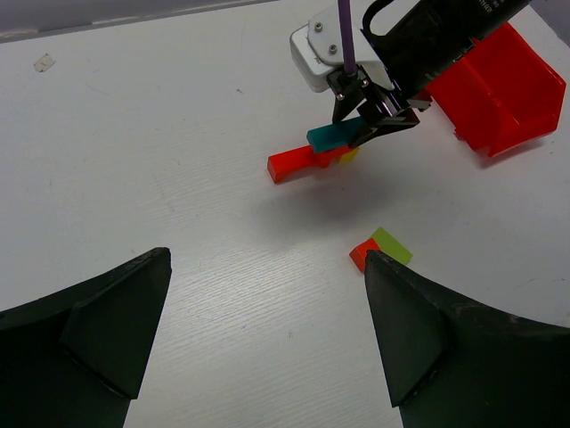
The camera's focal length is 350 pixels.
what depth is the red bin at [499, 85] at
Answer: Looks like 523 mm.
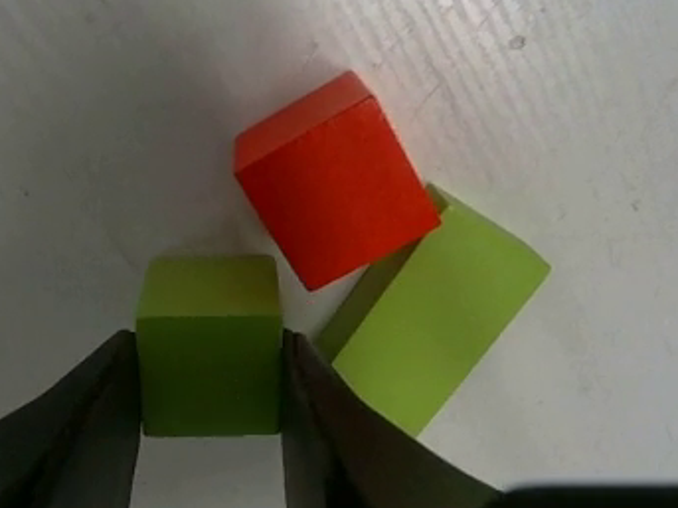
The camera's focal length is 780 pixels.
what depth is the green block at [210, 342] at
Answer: Looks like 132 mm.
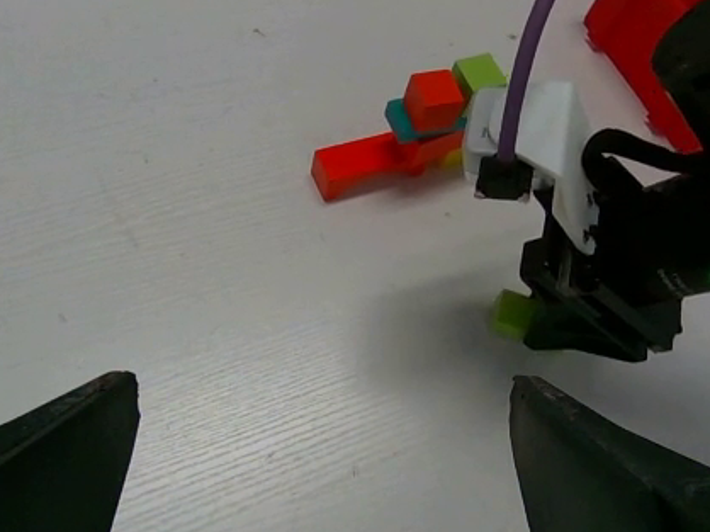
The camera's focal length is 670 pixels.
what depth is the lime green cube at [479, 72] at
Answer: Looks like 410 mm.
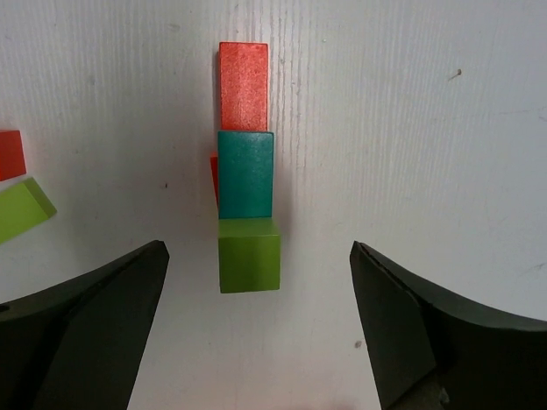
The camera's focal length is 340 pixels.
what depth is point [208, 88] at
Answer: Looks like 201 mm.
